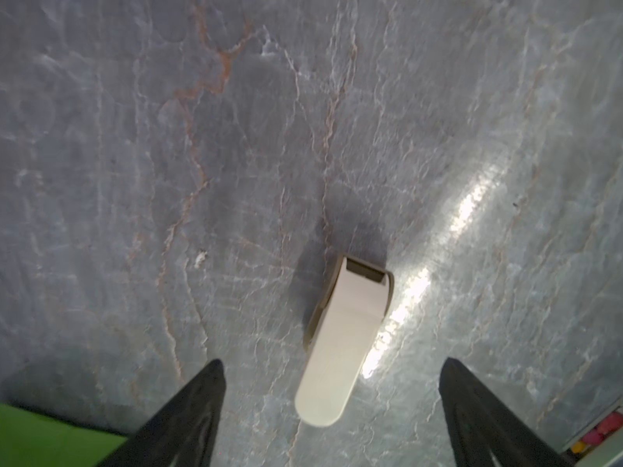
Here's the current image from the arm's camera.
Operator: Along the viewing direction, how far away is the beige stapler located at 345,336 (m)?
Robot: Maybe 0.106 m.
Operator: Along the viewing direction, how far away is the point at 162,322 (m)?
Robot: Maybe 0.167 m.
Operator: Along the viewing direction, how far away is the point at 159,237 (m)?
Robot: Maybe 0.147 m.
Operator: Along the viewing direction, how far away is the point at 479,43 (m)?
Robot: Maybe 0.094 m.
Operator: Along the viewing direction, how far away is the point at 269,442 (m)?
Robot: Maybe 0.188 m.
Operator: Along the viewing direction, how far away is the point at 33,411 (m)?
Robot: Maybe 0.218 m.
